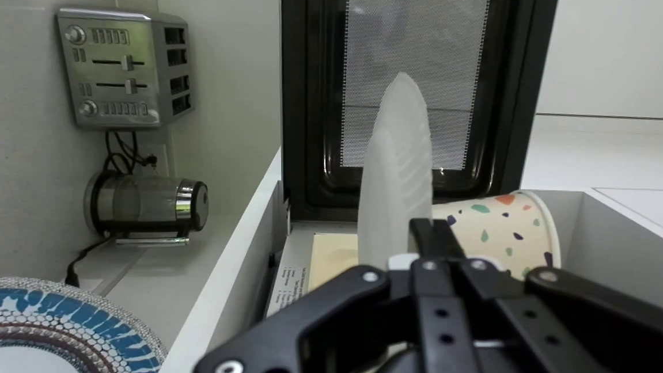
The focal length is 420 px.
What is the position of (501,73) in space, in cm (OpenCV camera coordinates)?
(17.4, -11.6, 42.9)

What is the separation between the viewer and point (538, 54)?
40.9 cm

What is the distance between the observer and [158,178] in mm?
1089

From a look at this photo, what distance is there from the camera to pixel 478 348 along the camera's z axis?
3.61 inches

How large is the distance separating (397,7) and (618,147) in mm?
585

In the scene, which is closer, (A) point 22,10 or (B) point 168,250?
(A) point 22,10

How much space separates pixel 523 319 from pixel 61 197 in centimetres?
103.2

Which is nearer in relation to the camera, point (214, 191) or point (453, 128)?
point (453, 128)

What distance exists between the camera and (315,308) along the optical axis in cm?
10.4

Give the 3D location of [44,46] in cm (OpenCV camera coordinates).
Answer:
(-56.4, -27.5, 86.0)

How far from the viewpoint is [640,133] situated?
0.897m

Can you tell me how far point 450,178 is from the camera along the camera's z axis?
18.63 inches

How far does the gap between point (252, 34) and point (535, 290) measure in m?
1.174

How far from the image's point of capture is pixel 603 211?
48.6cm

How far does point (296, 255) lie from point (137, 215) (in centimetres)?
73.4

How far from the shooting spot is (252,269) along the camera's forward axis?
0.359 metres

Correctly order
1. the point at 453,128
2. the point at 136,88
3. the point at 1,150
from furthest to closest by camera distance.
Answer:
the point at 136,88 → the point at 1,150 → the point at 453,128

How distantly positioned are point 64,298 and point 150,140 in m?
0.629

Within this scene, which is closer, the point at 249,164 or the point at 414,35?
the point at 414,35

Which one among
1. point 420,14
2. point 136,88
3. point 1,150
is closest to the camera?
point 420,14

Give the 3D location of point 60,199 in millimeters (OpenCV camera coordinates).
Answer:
(-574, 28, 920)

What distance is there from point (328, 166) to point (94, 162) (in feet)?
2.652

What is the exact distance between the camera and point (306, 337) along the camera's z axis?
0.095 m
